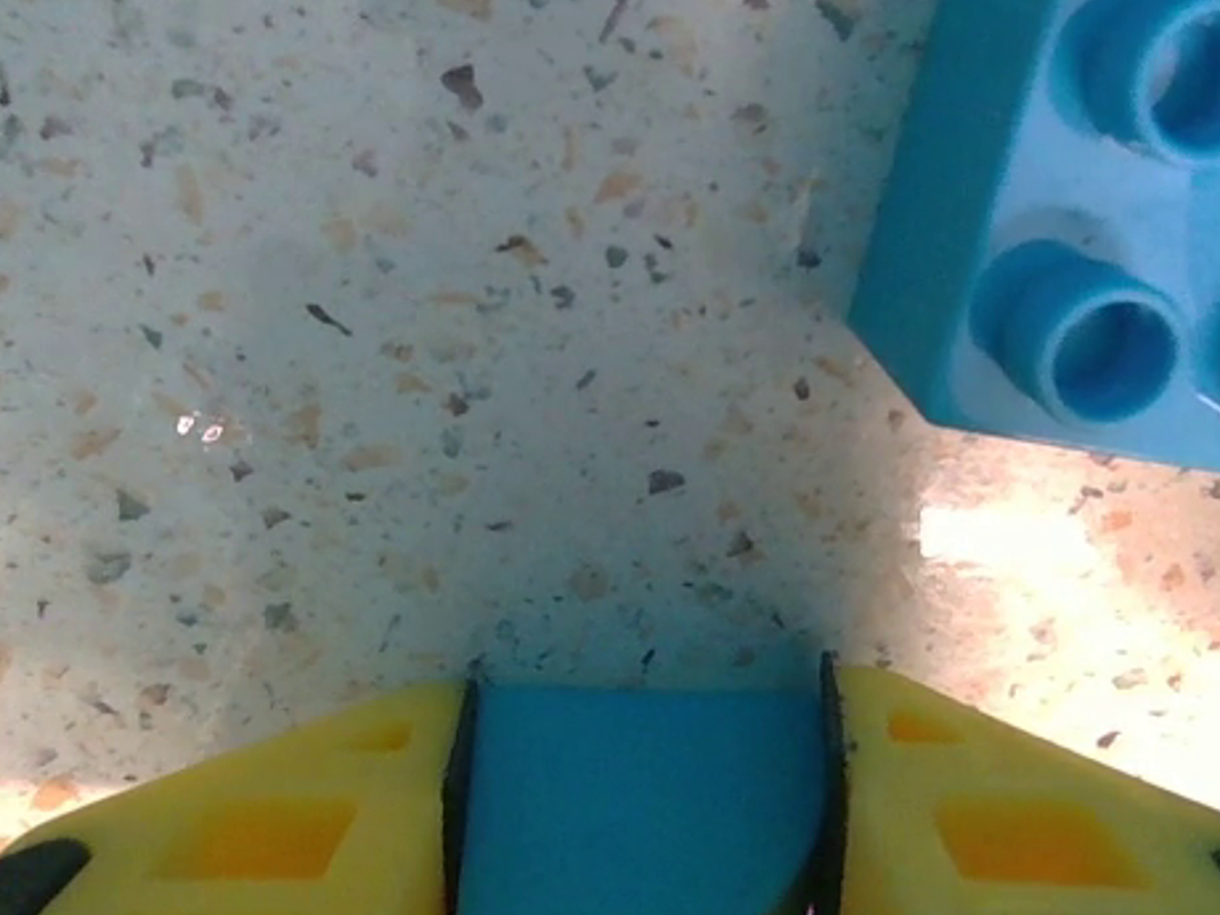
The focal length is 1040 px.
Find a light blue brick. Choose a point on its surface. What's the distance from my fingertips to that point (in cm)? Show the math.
Where the fingertips would meet: at (642, 733), depth ≈ 9.3 cm
Light blue brick: at (635, 860), depth ≈ 7.4 cm
Ahead = object depth - fingertip depth = 7.4 - 9.3 = -1.9 cm
Right of the fingertips ≈ -0.1 cm
Down from the fingertips ≈ 0.2 cm
Straight-line distance = √(ahead² + right² + down²) = √((-1.9)² + (-0.1)² + 0.2²) = 1.9 cm
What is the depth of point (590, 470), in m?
0.09
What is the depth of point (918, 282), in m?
0.07
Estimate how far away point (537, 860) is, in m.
0.07
